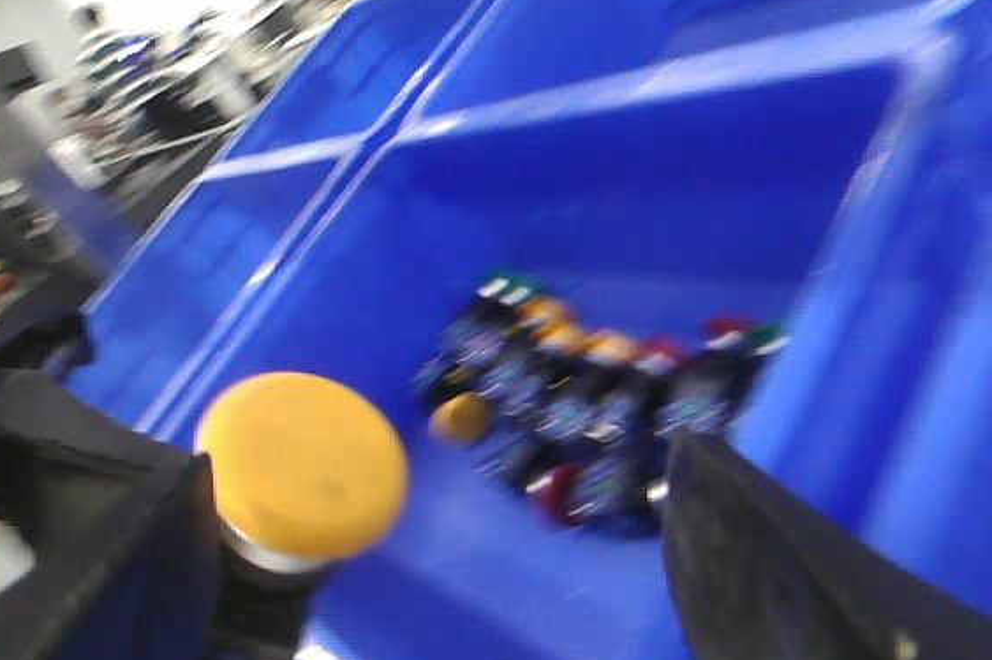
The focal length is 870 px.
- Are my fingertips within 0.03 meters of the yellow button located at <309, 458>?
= no
